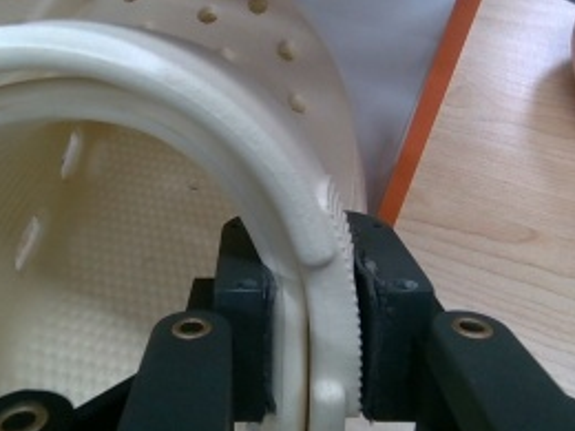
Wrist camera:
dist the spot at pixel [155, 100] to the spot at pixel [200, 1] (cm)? 11.4 cm.
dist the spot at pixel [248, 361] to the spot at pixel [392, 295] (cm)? 2.5 cm.
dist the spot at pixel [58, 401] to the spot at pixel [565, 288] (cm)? 18.3 cm.
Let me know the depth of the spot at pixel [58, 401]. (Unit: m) 0.058 m.
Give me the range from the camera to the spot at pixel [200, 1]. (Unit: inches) 6.7 in.
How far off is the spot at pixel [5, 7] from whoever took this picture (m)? 0.211 m.
